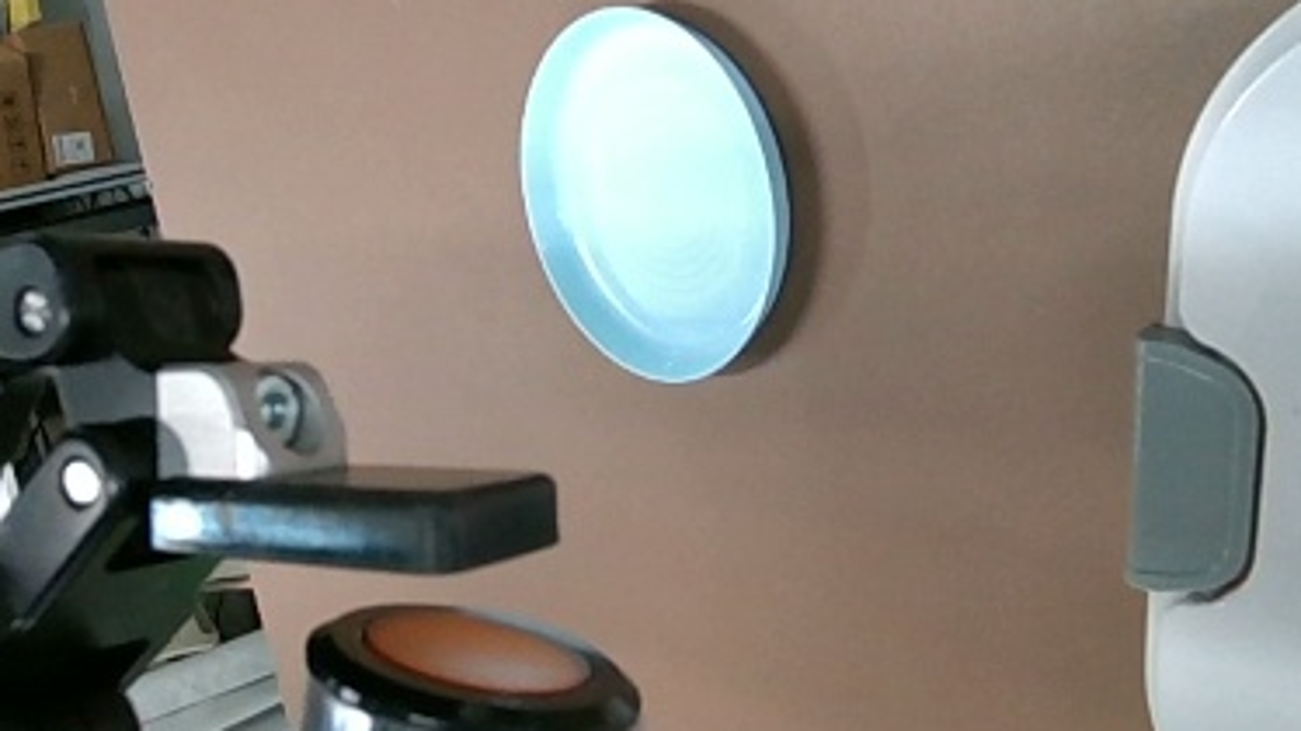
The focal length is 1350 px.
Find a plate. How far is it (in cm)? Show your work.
Position in the image: (652, 147)
Endpoints: (655, 12), (655, 377)
Apparent size = 377 - 12 = 365 px
True size ≈ 18.0 cm
Depth = focal length * true size / apparent size = 1350 * 18.0 / 365 = 66.6 cm
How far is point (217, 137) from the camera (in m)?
1.07
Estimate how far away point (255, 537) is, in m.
0.16
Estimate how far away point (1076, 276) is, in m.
0.50
